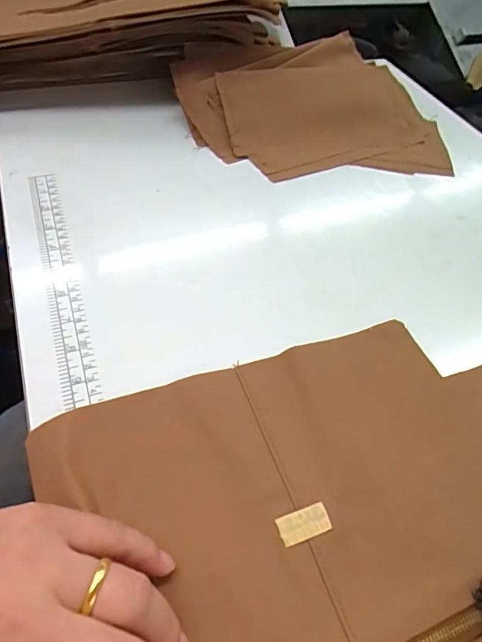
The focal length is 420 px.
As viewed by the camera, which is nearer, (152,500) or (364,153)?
(152,500)

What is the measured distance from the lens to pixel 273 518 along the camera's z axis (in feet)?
0.744

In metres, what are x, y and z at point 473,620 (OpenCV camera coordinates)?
(0.114, 0.146, 0.206)

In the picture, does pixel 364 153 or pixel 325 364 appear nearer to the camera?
pixel 325 364

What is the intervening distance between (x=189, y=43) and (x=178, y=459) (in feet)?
1.443

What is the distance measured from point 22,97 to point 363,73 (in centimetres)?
39.2

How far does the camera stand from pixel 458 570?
0.720ft

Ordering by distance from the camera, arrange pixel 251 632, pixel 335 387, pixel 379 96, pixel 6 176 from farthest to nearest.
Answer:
pixel 379 96, pixel 6 176, pixel 335 387, pixel 251 632

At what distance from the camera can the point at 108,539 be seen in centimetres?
18.6

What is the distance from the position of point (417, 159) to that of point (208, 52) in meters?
0.256

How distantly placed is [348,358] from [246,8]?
0.374 meters

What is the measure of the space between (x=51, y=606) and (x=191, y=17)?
1.640 ft

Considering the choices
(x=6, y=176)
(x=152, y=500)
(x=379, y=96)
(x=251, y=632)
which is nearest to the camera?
(x=251, y=632)

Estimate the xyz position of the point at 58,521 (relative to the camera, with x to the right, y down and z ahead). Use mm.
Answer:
(-78, 86, 180)

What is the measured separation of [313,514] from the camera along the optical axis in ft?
0.744

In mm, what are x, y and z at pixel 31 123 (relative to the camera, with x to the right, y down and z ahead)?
(-218, -206, 438)

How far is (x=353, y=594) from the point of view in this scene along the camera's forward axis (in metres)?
0.209

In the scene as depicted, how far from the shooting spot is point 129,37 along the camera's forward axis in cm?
43.2

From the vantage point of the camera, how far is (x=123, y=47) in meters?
0.446

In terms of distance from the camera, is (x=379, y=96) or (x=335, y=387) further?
(x=379, y=96)

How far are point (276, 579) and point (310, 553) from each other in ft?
0.070

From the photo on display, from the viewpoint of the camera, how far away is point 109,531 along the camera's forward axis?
18.9 centimetres

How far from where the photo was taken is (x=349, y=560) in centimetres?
21.8
